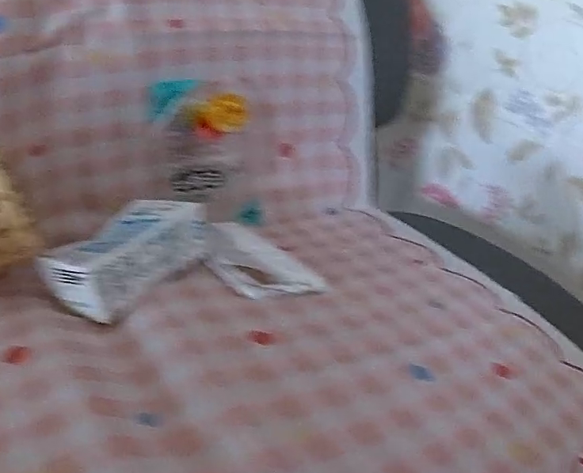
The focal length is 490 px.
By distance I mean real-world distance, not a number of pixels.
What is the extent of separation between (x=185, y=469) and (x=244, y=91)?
13.46 inches

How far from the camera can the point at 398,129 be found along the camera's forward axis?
805mm

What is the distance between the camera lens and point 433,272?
431mm

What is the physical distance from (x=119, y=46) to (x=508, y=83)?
1.789 ft

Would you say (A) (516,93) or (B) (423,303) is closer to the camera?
(B) (423,303)

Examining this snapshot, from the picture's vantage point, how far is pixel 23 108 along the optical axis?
0.32 m

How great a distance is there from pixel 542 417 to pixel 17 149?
415 mm

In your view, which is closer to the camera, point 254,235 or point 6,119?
point 6,119

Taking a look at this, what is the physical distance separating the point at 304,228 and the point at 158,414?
0.29 meters

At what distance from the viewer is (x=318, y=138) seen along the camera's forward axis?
0.51m

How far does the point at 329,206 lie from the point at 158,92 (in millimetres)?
225

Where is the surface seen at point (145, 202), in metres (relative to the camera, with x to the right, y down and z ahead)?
(-0.111, -0.028, 0.369)

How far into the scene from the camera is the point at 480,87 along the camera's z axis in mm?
684

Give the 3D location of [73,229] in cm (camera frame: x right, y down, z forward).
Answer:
(-18.1, -1.1, 38.4)

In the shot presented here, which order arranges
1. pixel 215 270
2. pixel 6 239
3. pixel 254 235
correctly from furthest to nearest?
1. pixel 254 235
2. pixel 215 270
3. pixel 6 239

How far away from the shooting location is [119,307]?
0.954 ft

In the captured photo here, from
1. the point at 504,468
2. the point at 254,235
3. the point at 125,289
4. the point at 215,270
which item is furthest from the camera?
the point at 254,235

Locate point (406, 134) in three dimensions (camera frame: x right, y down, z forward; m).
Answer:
(0.196, -0.176, 0.797)

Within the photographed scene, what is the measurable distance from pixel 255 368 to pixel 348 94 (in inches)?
13.60

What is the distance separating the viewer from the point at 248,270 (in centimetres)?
36.1

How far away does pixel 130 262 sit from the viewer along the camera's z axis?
0.29 m

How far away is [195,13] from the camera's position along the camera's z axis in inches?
15.27

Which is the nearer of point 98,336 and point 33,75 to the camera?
point 98,336
